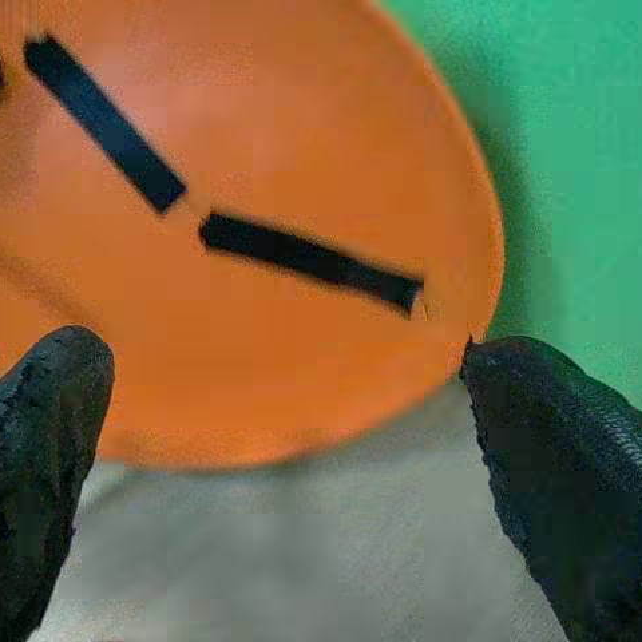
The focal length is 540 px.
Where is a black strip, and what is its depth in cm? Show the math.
Location: (52, 63)
Edge pixels: (90, 132), (117, 108)
Size in the image = √((117 - 90)² + (132 - 108)²) = 36 px
Real size ≈ 1.6 cm
Depth = focal length × real size / size in the image = 540 × 1.6 / 36 = 24.0 cm
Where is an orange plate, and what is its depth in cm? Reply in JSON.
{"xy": [298, 114], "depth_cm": 21.6}
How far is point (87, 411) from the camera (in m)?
0.09
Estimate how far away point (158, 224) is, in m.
0.24
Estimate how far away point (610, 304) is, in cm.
22.5
